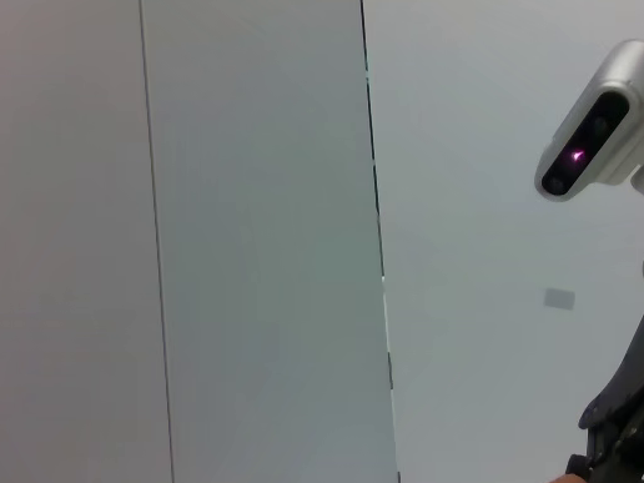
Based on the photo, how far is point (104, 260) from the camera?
1.654ft

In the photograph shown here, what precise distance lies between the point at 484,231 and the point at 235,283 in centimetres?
35.2

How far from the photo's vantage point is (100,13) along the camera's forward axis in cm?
53.2

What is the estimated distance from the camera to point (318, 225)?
780 millimetres

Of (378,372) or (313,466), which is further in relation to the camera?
(378,372)

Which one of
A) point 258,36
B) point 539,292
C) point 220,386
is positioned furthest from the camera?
point 539,292

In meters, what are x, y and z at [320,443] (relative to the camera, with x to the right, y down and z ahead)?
(-0.002, 0.197, 0.734)

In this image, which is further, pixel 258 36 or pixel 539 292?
pixel 539 292

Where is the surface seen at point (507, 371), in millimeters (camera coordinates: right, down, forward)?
(207, 145, 852)

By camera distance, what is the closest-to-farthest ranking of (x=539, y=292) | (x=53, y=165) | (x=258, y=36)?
(x=53, y=165)
(x=258, y=36)
(x=539, y=292)

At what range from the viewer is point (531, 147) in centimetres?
84.9

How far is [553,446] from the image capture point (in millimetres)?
828

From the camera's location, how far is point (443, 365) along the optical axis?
0.883 metres

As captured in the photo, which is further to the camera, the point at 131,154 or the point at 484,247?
the point at 484,247

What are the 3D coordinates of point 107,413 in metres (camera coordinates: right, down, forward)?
(-0.139, 0.112, 0.491)

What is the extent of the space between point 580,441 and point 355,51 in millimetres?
506

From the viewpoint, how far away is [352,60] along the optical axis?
90.0 cm

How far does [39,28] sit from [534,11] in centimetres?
56.3

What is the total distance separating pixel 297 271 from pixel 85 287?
0.901 ft

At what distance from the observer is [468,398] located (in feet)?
2.852

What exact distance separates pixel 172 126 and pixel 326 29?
1.060 ft

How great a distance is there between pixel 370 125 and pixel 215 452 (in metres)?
0.477

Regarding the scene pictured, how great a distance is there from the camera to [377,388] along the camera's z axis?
0.866 meters
